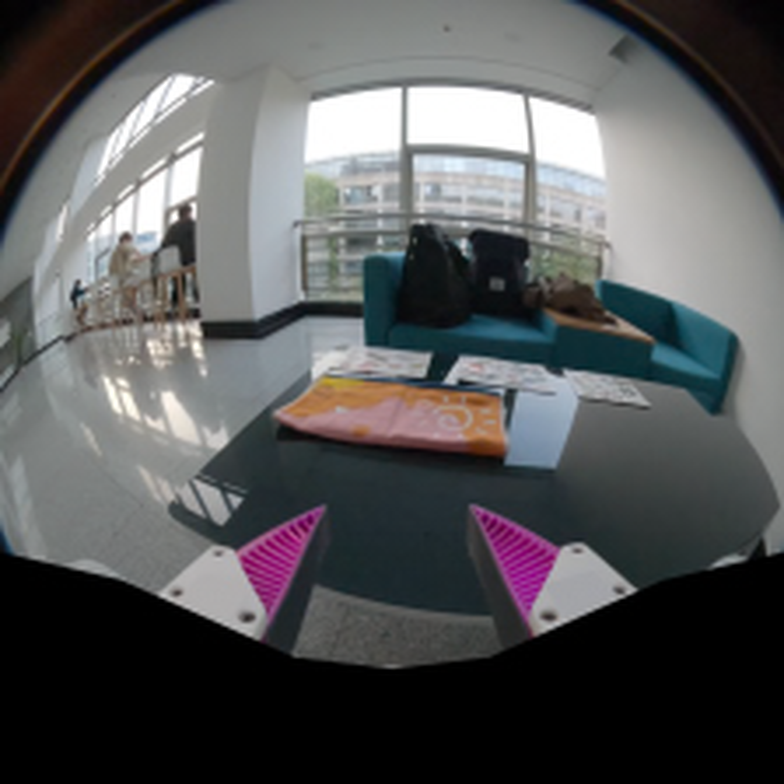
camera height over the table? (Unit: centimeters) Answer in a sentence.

It's 26.0 cm up.

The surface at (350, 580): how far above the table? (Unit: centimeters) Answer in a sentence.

It's 0.0 cm up.

